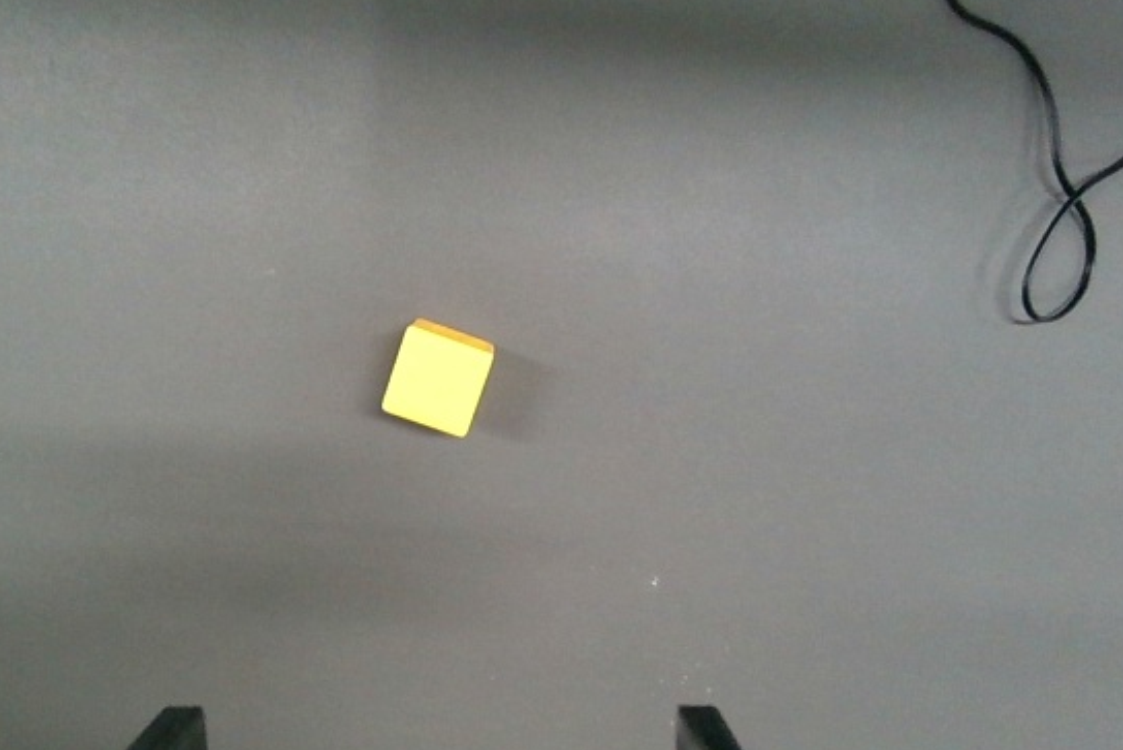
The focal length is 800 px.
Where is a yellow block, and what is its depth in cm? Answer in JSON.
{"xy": [442, 366], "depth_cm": 44.1}
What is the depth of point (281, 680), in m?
0.543
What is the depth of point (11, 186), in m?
0.472
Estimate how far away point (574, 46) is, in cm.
44.9
